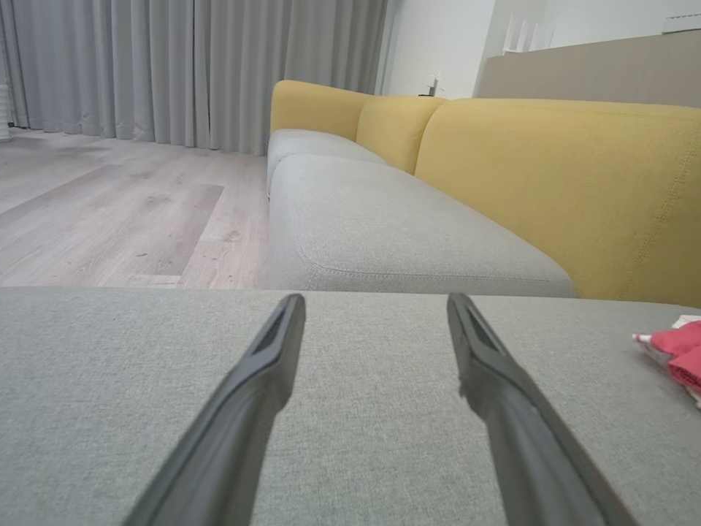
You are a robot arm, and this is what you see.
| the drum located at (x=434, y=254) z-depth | Not in the image |
